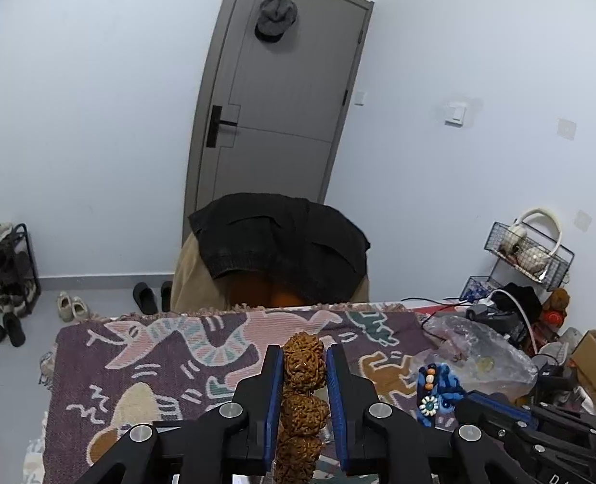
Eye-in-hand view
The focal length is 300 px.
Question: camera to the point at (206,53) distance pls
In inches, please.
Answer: 50.1

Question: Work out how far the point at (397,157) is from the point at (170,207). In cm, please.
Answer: 124.6

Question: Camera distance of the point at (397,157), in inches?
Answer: 52.9

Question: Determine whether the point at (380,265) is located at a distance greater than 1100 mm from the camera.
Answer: yep

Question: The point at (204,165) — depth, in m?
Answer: 1.552

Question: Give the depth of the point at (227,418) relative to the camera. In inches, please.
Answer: 2.7

